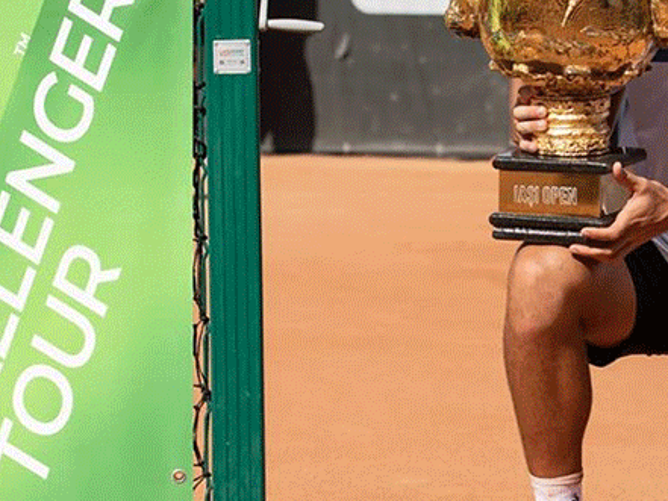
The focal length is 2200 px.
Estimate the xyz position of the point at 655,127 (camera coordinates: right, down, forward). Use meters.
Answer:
(0.69, -0.26, 4.70)

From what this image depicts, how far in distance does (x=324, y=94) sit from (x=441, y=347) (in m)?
7.22

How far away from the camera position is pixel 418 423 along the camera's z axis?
6783 millimetres

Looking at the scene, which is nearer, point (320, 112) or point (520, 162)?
point (520, 162)

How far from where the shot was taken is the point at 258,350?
465 centimetres

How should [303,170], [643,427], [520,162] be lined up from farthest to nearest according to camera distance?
1. [303,170]
2. [643,427]
3. [520,162]

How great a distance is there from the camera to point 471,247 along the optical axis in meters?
10.9

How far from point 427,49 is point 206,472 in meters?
10.5

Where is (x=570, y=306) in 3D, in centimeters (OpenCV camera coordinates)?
(48, 11, 448)

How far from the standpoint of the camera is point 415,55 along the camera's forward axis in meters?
15.1

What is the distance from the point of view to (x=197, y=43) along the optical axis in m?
4.67

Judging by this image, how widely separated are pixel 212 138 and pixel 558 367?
0.86 metres

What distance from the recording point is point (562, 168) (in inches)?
169

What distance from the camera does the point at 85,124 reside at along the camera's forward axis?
464 cm

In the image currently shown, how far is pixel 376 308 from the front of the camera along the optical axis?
901 cm

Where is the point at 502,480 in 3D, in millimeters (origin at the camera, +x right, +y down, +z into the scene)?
(456, 624, 5990)

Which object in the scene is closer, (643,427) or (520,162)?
(520,162)

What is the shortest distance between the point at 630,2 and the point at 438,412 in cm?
290

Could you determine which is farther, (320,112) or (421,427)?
(320,112)

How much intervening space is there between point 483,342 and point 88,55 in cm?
384

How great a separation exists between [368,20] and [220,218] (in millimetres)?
10579

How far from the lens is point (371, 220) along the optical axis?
1190cm

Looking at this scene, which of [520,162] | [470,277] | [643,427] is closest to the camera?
[520,162]
